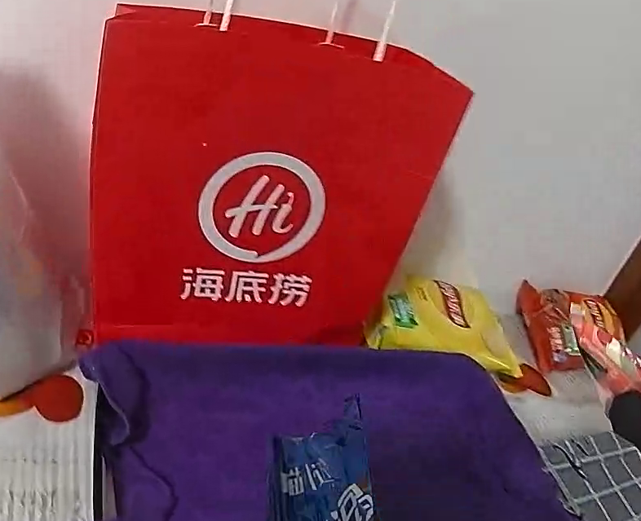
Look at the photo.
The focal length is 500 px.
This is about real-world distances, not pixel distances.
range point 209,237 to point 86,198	5.2in
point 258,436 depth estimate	13.8in
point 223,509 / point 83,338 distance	7.6in
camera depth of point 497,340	20.1in
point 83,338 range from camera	15.1in
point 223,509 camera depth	11.4in
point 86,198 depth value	15.1in
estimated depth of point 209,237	13.2in
